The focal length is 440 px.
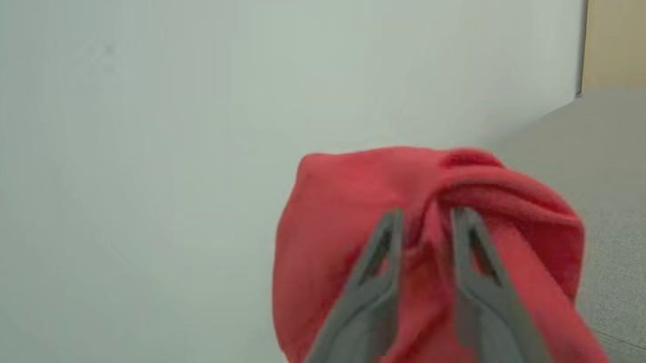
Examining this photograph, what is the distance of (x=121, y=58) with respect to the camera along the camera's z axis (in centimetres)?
52.4

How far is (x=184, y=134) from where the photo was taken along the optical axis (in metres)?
0.58

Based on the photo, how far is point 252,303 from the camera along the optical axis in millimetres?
678

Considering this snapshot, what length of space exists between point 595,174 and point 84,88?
0.68m

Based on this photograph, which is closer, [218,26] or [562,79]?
[218,26]

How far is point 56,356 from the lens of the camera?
0.52 m

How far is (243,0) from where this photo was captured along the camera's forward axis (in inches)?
23.74

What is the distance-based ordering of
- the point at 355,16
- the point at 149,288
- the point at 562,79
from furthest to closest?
the point at 562,79 > the point at 355,16 > the point at 149,288

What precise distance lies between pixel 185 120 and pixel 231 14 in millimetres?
147

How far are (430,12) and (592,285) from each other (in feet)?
2.02

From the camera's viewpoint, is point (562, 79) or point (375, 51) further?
point (562, 79)

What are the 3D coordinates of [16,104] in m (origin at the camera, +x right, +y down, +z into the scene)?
(-0.279, -0.070, 0.469)

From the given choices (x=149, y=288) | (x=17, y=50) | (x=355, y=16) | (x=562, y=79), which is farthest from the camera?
(x=562, y=79)

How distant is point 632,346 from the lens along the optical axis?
0.36m

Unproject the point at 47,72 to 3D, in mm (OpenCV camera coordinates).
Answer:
(-258, -103, 481)

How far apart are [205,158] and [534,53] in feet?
3.19

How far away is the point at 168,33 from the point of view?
1.807 feet

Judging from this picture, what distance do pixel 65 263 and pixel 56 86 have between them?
17.9 centimetres

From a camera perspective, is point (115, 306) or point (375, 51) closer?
point (115, 306)

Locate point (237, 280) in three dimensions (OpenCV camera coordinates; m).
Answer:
(-0.119, 0.143, 0.656)

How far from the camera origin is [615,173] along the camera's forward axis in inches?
23.97

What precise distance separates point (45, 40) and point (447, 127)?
704mm

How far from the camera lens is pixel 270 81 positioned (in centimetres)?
64.8
